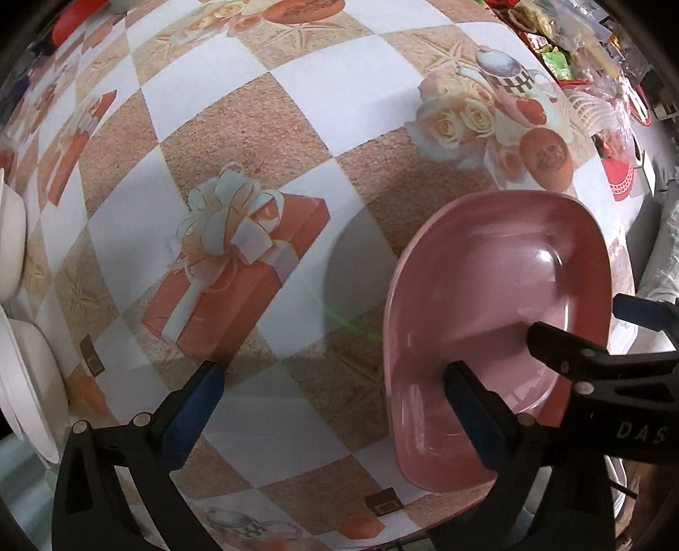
The distance between the camera and point column 240, row 226 comes out to 8 cm.
The distance from the pink bowl @ column 488, row 293 to point column 274, row 310 is 8 cm.
Between point column 265, row 181 and point column 117, row 374, the distance is 11 cm.
In the real scene, point column 265, row 324 and point column 240, row 226 are separated by 3 cm, point to point.
The distance from point column 527, row 298 to point column 483, row 112 is 8 cm.
